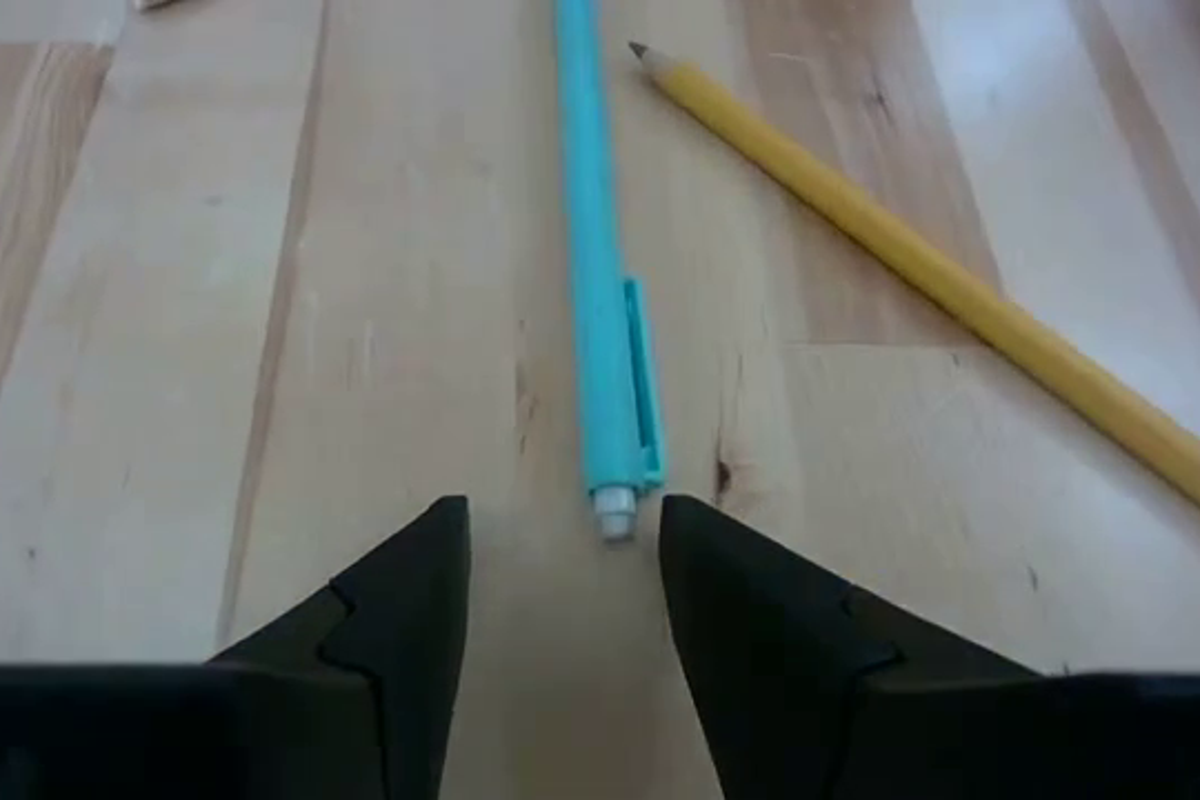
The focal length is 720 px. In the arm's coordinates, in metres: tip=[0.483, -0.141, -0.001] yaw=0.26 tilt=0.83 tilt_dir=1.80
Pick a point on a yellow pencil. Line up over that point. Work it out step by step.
Yellow pencil: pixel (1021, 336)
Where the gripper would land: (571, 533)
Gap right in the picture ≈ 0.079 m
Gap up in the picture ≈ 0.034 m
Picture right, in the arm's axes = (cos(yaw), sin(yaw)) = (cos(0.26), sin(0.26)) = (0.966, 0.257)
Picture up, in the arm's axes = (-sin(yaw), cos(yaw)) = (-0.257, 0.966)
Move = gap right · picture right + gap up · picture up = 0.079 · (0.966, 0.257) + 0.034 · (-0.257, 0.966) = (0.068, 0.053) m
Goal = tip + move = (0.483, -0.141) + (0.068, 0.053) = (0.551, -0.088) m
Distance to move = √(0.068² + 0.053²) = 0.086 m
Lined up already (within 0.02 m)? 0.086 ≥ 0.02, so no
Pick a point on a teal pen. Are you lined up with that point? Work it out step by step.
Teal pen: pixel (621, 423)
Where the gripper would land: (571, 533)
Gap right in the picture ≈ 0.008 m
Gap up in the picture ≈ 0.016 m
Picture right, in the arm's axes = (cos(yaw), sin(yaw)) = (cos(0.26), sin(0.26)) = (0.966, 0.257)
Picture up, in the arm's axes = (-sin(yaw), cos(yaw)) = (-0.257, 0.966)
Move = gap right · picture right + gap up · picture up = 0.008 · (0.966, 0.257) + 0.016 · (-0.257, 0.966) = (0.004, 0.018) m
Goal = tip + move = (0.483, -0.141) + (0.004, 0.018) = (0.487, -0.123) m
Distance to move = √(0.004² + 0.018²) = 0.018 m
Lined up (within 0.02 m)? 0.018 < 0.02, so yes
